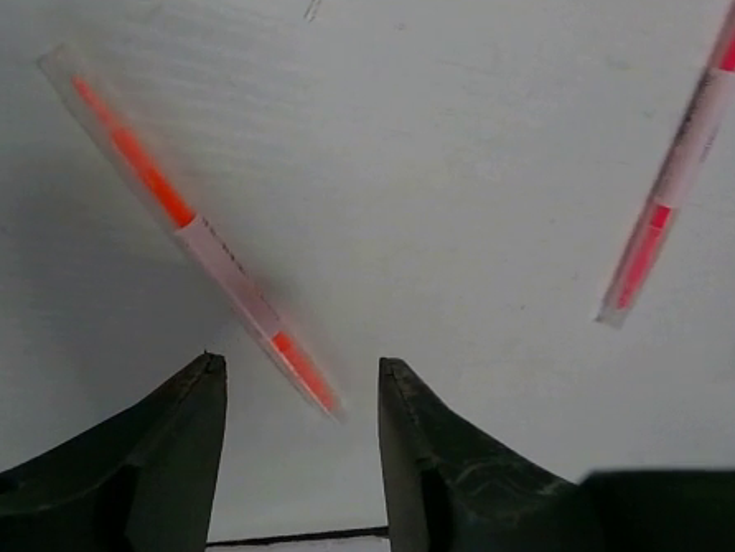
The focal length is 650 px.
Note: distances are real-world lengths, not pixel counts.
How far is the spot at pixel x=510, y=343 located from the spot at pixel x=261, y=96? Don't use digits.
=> Fourteen centimetres.
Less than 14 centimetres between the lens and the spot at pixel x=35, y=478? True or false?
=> True.
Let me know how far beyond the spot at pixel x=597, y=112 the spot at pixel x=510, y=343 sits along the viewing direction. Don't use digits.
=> Four centimetres.
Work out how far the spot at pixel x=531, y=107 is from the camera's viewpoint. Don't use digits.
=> Twenty-one centimetres.
